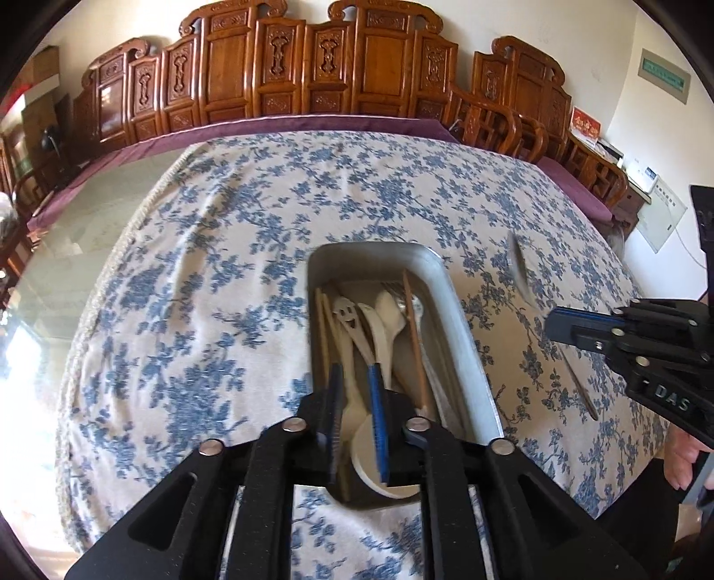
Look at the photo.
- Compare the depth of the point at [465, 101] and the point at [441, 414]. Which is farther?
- the point at [465, 101]
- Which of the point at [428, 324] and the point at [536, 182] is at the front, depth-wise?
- the point at [428, 324]
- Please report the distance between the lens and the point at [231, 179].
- about 395 mm
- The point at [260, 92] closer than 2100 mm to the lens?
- yes
